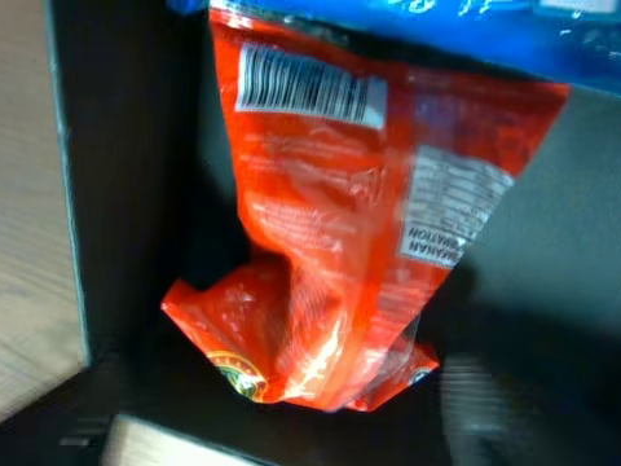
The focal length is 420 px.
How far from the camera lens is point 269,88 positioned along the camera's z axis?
0.385 ft

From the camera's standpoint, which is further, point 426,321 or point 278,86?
point 426,321

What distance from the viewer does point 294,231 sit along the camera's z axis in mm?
130

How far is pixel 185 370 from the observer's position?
0.521 ft

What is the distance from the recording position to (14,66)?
6.94 inches

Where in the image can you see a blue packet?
(453,27)

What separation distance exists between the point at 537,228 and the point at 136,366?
6.28 inches

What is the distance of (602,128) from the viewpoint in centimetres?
14.3

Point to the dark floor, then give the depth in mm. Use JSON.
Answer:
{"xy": [608, 246], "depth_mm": 160}

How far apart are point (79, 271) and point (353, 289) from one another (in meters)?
0.08

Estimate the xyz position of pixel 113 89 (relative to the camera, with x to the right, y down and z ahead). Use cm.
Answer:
(-5.4, -3.9, 11.1)

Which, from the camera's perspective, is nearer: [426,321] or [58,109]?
[58,109]

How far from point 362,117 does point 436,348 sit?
12.3 cm

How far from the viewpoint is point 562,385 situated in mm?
192

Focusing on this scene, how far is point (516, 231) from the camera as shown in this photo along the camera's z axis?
0.16 metres

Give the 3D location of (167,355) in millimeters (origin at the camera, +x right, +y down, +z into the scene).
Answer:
(-57, 49, 164)

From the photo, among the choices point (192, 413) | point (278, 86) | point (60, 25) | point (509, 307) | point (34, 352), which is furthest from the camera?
point (34, 352)

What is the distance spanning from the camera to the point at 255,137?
121 millimetres
